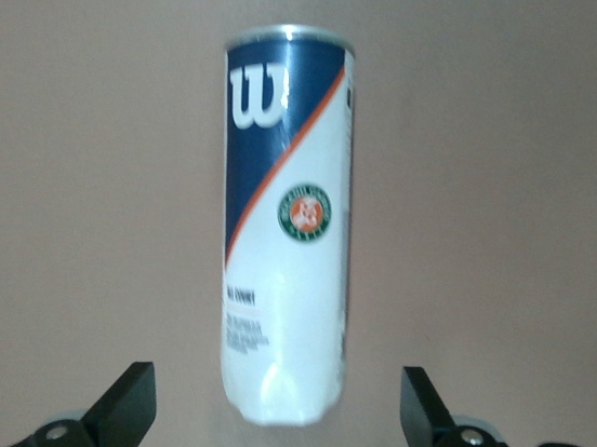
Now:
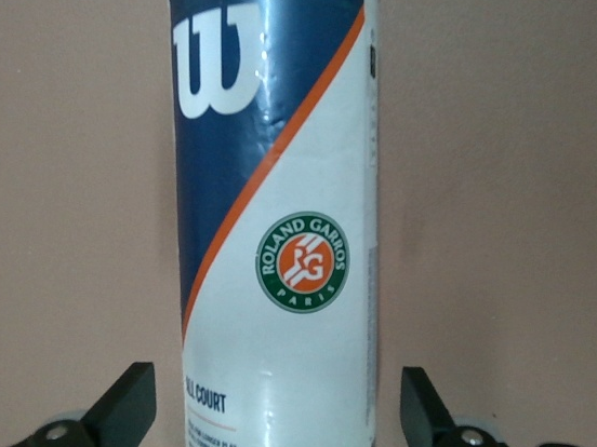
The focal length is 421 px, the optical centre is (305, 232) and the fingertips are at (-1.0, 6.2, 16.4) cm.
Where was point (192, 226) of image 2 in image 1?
[237, 189]
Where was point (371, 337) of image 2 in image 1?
[344, 265]
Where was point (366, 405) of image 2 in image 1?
[339, 306]
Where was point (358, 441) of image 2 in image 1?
[333, 327]
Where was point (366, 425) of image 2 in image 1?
[338, 320]
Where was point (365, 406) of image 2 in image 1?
[338, 307]
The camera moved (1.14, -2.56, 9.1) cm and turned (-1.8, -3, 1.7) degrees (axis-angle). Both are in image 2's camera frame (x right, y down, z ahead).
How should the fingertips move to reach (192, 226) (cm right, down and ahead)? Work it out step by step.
Match in image 1: (237, 189)
Lens distortion: small
Without the rotation = (237, 189) rotated by (1.8, 3, -1.7) degrees = (258, 178)
Parallax in x = 258 − 192 = 66 px
Pixels from centre = 258 − 305 = -47 px
Depth = (focal length × move right − pixels from centre × move ahead) / parallax = (421 × 1.14 − (-47) × 9.1) / 66 = (479.94 − (-427.7)) / 66 = 907.64 / 66 = 13.8 cm
Right of the camera = (x − centre x) × depth / focal length = (192 − 305) × 13.8 / 421 = -3.7 cm
Down from the camera = (y − centre y) × depth / focal length = (226 − 232) × 13.8 / 421 = -0.2 cm
Offset = (right, down, depth) − fingertips = (-3.7, -0.2, 13.8) − (-1.0, 6.2, 16.4) = (-2.7, -6.4, -2.6) cm
Between the fingers? no
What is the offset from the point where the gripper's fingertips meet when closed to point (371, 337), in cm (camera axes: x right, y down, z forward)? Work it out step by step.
Match in image 1: (344, 265)
Lens distortion: small
Without the rotation = (344, 265) rotated by (1.8, 3, -1.7) degrees = (367, 250)
Parallax in y = 250 − 337 = -87 px
Pixels from centre = 250 − 232 = 18 px
Depth = (focal length × move down − pixels from centre × move ahead) / parallax = (421 × (-2.56) − 18 × 9.1) / (-87) = (-1077.76 − 163.8) / (-87) = -1241.56 / (-87) = 14.3 cm
Right of the camera = (x − centre x) × depth / focal length = (371 − 305) × 14.3 / 421 = 2.2 cm
Down from the camera = (y − centre y) × depth / focal length = (337 − 232) × 14.3 / 421 = 3.6 cm
Offset = (right, down, depth) − fingertips = (2.2, 3.6, 14.3) − (-1.0, 6.2, 16.4) = (3.2, -2.6, -2.1) cm
Between the fingers? no
